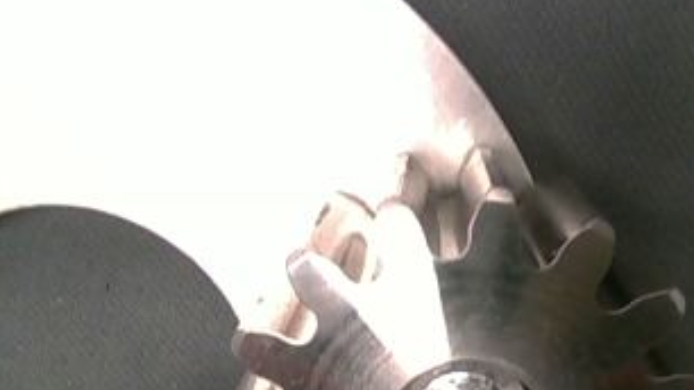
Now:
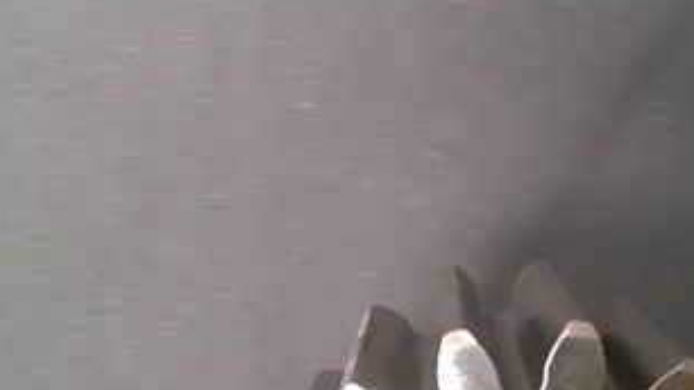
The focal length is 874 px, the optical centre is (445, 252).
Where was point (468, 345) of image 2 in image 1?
moved
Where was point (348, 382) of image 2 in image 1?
moved
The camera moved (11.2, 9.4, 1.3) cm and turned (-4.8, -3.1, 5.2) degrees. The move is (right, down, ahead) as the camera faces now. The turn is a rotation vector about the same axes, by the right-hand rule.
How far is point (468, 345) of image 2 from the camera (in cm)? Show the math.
Match in image 1: it moved, so can't triangulate
Depth: about 7.3 cm
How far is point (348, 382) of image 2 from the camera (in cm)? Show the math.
Match in image 1: it moved, so can't triangulate
Depth: about 7.5 cm
